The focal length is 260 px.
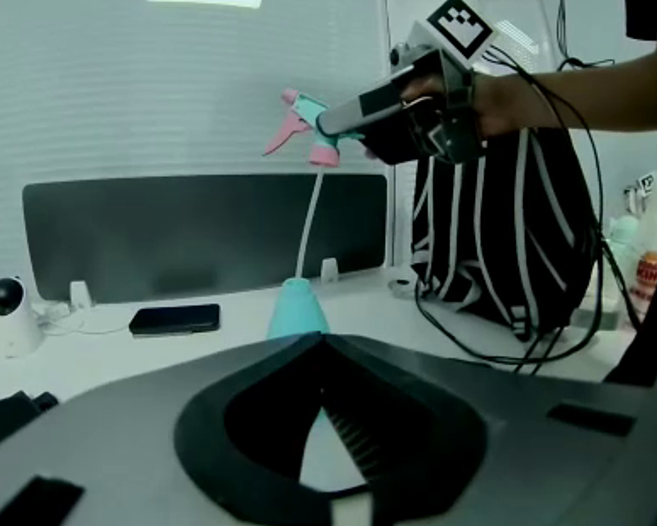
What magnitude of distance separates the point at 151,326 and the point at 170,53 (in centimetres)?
54.6

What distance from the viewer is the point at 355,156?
618mm

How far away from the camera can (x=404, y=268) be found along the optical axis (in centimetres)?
69.8

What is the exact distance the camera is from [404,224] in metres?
0.706

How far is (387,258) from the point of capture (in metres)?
0.711

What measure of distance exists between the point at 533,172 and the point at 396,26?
0.628 metres

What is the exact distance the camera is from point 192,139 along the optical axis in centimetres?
45.4

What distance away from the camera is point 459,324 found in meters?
0.424

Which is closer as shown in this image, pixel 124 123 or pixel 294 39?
pixel 124 123

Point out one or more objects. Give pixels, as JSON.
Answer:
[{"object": "white dip tube", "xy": [309, 221]}]

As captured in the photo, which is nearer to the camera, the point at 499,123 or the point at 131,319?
the point at 499,123

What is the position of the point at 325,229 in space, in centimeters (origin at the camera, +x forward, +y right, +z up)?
(58.5, -0.8, 7.5)

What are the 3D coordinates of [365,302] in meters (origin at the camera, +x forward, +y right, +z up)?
(0.521, 0.075, -0.081)

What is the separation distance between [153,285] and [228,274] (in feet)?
0.517

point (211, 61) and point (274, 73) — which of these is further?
point (274, 73)

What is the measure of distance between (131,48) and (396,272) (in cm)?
83.0

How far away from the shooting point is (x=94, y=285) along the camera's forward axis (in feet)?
1.359

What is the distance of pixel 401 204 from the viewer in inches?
26.94
